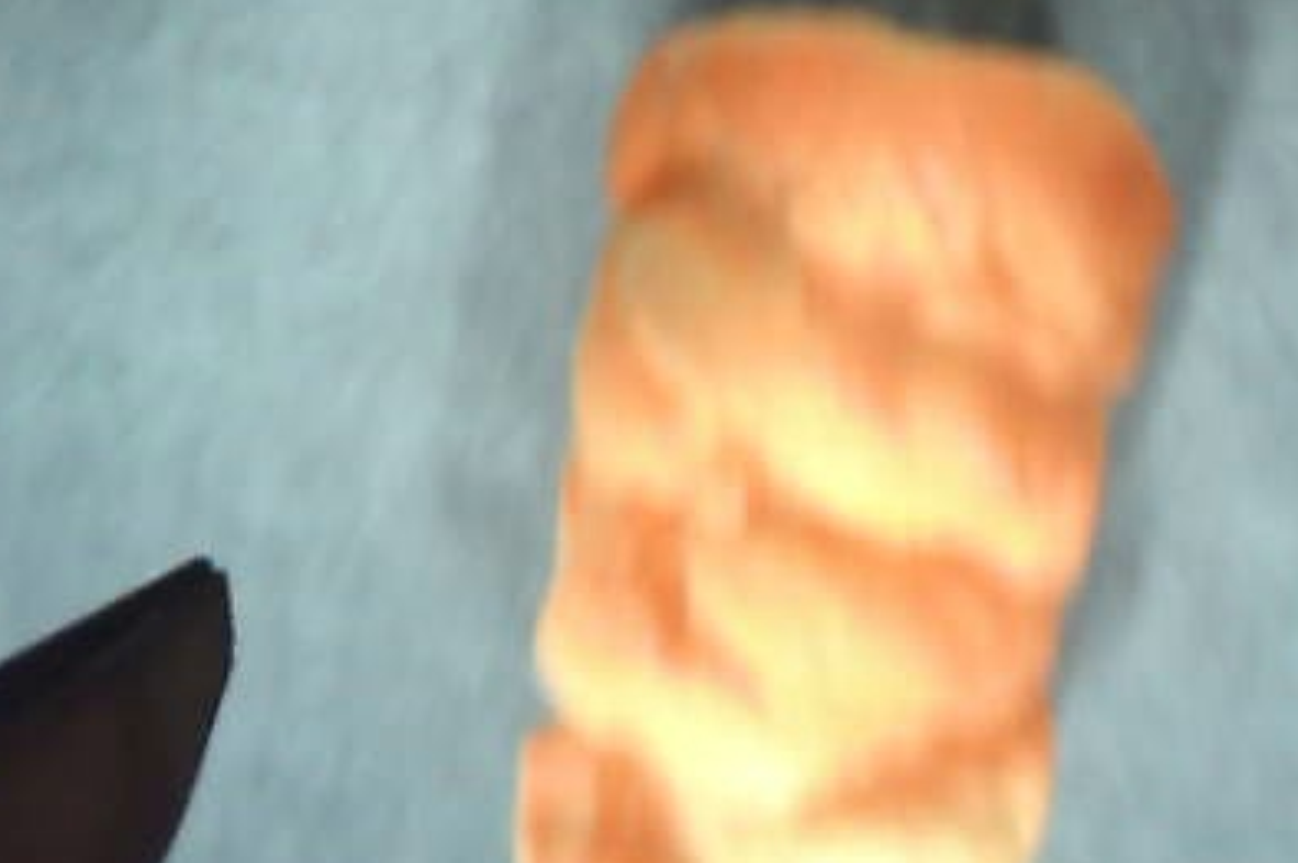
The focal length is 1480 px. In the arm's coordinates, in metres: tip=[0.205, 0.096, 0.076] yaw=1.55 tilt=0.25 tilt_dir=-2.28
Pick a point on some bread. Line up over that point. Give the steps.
Bread: at (874, 281)
Where the gripper would land: (820, 520)
Error right in the image ~ 0.004 m
Error up in the image ~ 0.023 m
Image right, in the arm's axes = (cos(yaw), sin(yaw)) = (cos(1.55), sin(1.55)) = (0.021, 1.000)
Image up, in the arm's axes = (-sin(yaw), cos(yaw)) = (-1.000, 0.021)
Move = error right * image right + error up * image up = 0.004 * (0.021, 1.000) + 0.023 * (-1.000, 0.021) = (-0.023, 0.004) m
New position = tip + move = (0.205, 0.096) + (-0.023, 0.004) = (0.182, 0.100) m
Distance to move = sqrt((-0.023)**2 + 0.004**2) = 0.023 m
Lined up before the move (within 0.02 m)? 0.023 >= 0.02, so no
